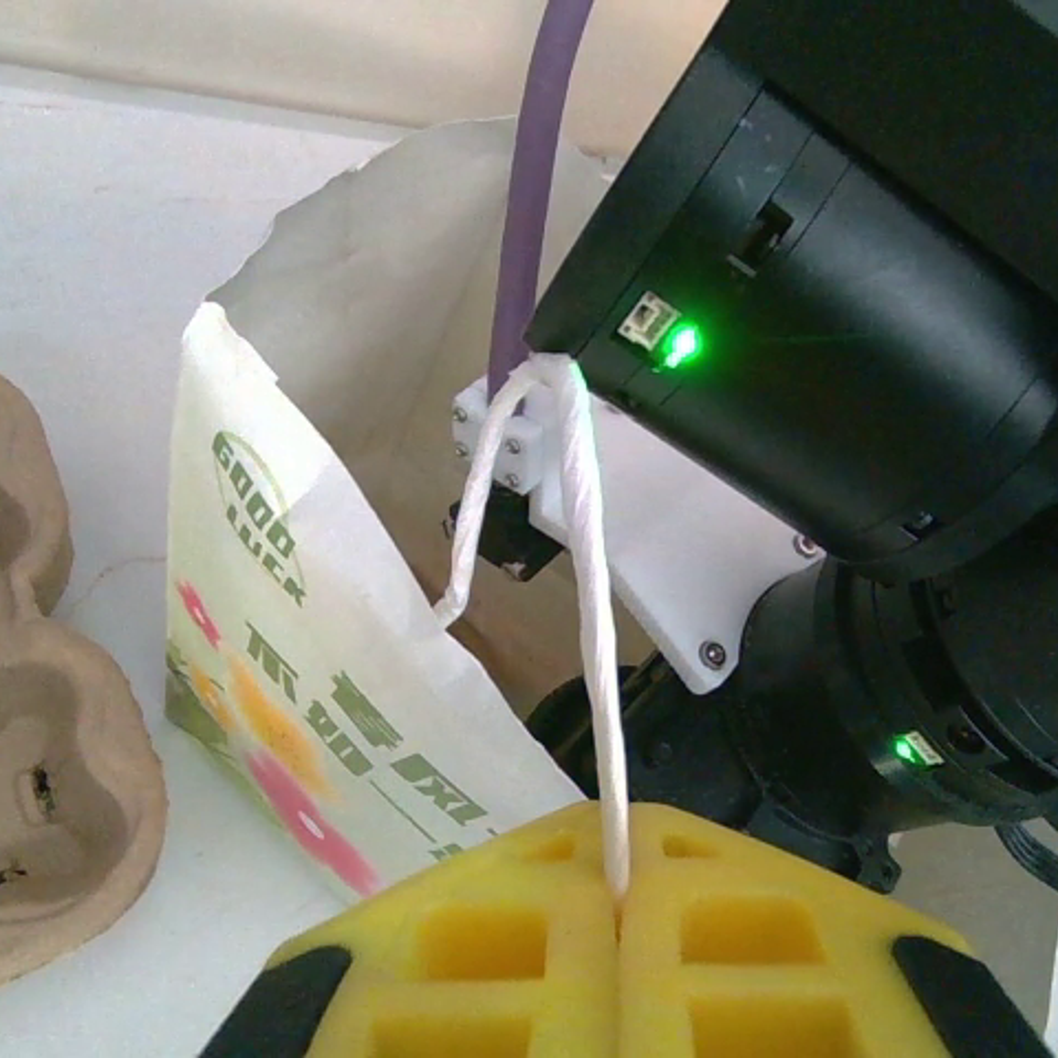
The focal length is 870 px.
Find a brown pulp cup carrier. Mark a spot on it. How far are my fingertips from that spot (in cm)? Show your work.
Where the fingertips would meet: pixel (621, 850), depth ≈ 9.4 cm
Brown pulp cup carrier: pixel (29, 770), depth ≈ 29.5 cm
Forward = object depth − fingertip depth = 29.5 − 9.4 = 20.1 cm
Right of the fingertips ≈ -20.0 cm
Down from the fingertips ≈ 4.9 cm
Distance = √(forward² + right² + down²) = √(20.1² + (-20.0)² + 4.9²) = 28.8 cm
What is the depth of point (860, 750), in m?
0.15
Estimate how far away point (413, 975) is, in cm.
6.1
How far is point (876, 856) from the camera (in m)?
0.18
